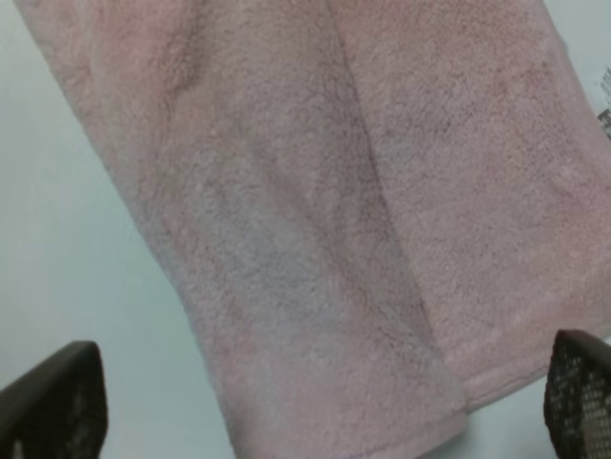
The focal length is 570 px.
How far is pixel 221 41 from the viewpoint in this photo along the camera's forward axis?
187 mm

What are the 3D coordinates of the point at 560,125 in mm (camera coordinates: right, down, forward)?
(92, -38, 207)

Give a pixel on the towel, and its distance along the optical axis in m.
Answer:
(315, 211), 0.192 m

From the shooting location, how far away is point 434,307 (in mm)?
211

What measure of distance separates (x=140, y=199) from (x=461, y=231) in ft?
0.370

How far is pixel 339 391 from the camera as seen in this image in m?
0.186

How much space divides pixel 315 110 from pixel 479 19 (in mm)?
69

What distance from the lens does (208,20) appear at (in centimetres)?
18.6

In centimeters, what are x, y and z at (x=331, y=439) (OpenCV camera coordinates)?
(0.9, 6.6, 18.5)

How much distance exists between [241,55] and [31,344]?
135 millimetres

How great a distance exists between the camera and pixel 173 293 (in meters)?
0.221

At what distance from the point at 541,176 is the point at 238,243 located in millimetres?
112

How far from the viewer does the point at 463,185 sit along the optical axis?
20.8 cm

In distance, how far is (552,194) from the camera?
8.24 inches

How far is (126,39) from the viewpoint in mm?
180
